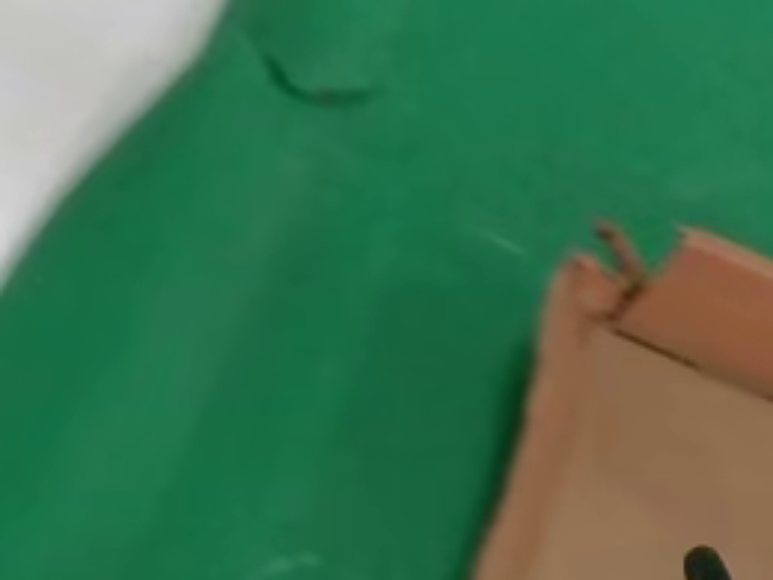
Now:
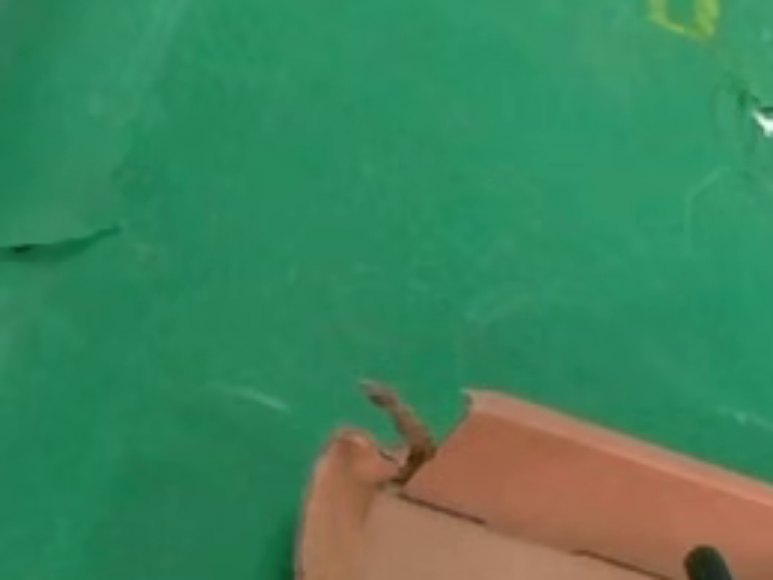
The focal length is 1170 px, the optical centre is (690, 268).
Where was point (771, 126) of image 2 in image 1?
out of view
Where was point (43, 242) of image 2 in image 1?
[336, 89]
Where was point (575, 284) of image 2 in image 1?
[768, 169]
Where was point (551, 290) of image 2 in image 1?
[747, 173]
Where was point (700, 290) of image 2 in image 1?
out of view
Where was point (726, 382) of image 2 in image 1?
out of view
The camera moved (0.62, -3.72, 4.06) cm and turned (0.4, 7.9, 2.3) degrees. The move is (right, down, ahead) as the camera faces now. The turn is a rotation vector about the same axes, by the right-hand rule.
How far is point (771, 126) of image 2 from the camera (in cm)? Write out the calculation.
Same point in image 1: out of view, so can't triangulate
Depth by eye ≈ 46.4 cm
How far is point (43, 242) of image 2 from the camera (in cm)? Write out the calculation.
Same point in image 1: (336, 89)
Lens distortion: small
Without the rotation = (336, 89) rotated by (-0.4, -7.9, -2.3) degrees = (144, 106)
Parallax in y = 106 - 242 = -136 px
Pixels from centre = 106 - 268 = -162 px
Depth = (focal length × move down - pixels from centre × move ahead) / parallax = (1170 × (-3.72) - (-162) × 4.06) / (-136) = (-4352.4 - (-657.72)) / (-136) = -3694.68 / (-136) = 27.2 cm
